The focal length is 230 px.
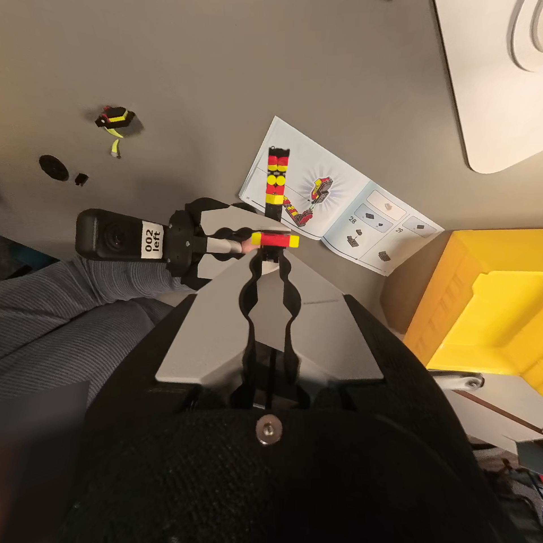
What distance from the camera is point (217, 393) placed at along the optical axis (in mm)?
61

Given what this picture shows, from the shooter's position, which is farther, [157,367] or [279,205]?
[279,205]

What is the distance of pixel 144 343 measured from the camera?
0.075 m

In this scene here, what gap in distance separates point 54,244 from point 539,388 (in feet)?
2.850

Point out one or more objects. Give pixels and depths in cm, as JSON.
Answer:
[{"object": "yellow bin", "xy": [482, 308], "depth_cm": 39.7}, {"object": "black disc", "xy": [54, 167], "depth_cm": 30.5}, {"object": "open instruction booklet", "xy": [338, 211], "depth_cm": 30.4}, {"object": "grey table", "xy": [176, 73], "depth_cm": 23.0}, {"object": "striped column", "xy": [277, 182], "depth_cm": 19.8}]

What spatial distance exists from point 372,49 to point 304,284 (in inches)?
9.58

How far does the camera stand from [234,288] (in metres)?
0.099

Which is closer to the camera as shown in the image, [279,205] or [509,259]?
[279,205]

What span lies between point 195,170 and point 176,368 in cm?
28.4

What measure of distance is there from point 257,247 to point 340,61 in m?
0.194

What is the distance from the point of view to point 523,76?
0.674 feet

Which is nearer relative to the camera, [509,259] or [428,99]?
[428,99]

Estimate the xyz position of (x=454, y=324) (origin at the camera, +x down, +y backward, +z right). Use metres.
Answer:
(0.067, -0.289, 0.232)

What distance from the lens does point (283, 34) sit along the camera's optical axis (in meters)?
0.205

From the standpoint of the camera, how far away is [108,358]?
0.333 m

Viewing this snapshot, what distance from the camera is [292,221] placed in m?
0.313

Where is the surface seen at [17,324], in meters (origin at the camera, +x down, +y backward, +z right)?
(0.065, -0.279, -0.311)

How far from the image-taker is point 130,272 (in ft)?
1.135
